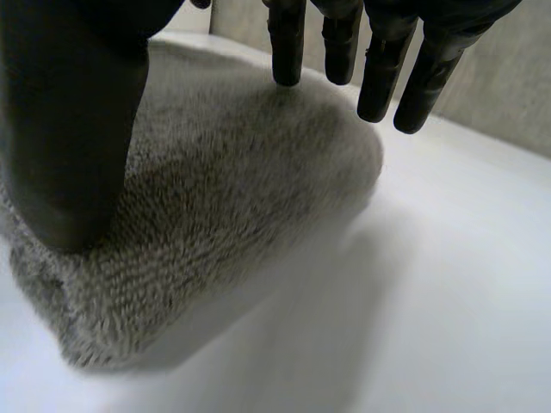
Roughly how far is the point at (485,58) from the point at (484,162) in the actual scene (centimeters)? Round it.
19
Tell me the distance from the camera to the point at (516,70). In centimeters, please. Round it.
49
If I drew a straight line from the point at (516,70) to the point at (461,204), how long would it be (centimeters)? Round it.
31
From the point at (302,66), how far is the point at (509,207) (centimeters)? Round it.
49
Camera distance of the point at (461,204) (centimeters)? Round it.
33
Checking: how far is the point at (302,66) from my camera right now (centimeters)? Round it.
70
What depth does the camera see the point at (479,203) at (centimeters)? Round it.
34
